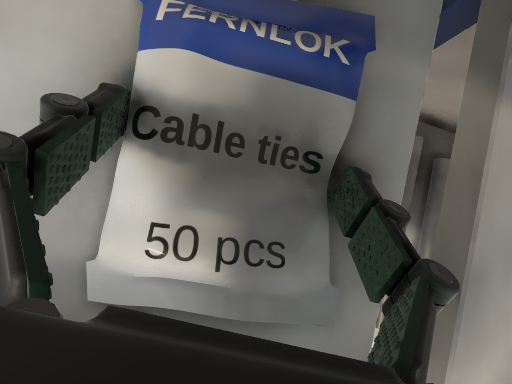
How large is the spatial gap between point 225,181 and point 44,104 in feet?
0.267

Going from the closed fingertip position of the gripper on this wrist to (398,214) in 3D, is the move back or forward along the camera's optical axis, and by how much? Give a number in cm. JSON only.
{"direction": "back", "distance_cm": 2.1}

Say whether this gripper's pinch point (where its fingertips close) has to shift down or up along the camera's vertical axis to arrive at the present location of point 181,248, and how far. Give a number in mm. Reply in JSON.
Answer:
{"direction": "down", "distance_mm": 43}

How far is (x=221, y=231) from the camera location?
0.539 feet

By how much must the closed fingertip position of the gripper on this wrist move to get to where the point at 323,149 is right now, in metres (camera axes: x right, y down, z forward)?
(0.045, -0.006, 0.015)

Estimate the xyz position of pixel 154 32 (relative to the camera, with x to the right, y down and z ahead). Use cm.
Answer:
(-4.9, -7.8, 16.5)

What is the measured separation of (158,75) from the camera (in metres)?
0.159

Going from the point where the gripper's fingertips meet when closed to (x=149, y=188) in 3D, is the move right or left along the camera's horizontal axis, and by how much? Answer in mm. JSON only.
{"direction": "left", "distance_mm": 41}

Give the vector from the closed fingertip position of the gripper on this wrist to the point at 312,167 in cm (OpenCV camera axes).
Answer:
(4.0, 0.3, 1.8)

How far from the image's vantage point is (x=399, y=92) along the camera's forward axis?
8.21 inches

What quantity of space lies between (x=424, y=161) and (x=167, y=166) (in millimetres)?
588

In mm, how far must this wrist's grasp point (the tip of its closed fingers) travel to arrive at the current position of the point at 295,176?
35

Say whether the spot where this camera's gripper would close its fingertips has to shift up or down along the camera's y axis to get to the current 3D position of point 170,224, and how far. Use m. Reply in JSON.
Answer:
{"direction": "down", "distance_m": 0.032}

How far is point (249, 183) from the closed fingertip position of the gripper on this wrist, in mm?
15

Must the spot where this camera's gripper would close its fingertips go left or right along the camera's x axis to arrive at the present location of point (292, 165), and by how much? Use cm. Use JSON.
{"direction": "right", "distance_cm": 2.9}

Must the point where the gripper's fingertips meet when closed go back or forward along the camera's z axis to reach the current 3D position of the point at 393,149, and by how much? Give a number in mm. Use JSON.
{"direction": "forward", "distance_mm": 37}

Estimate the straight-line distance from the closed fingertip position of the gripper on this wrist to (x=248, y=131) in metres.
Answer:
0.015

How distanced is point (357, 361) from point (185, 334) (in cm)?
3.1

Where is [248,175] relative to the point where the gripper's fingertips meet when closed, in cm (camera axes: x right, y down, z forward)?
(0.5, 0.9, 0.5)

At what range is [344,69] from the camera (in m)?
0.174
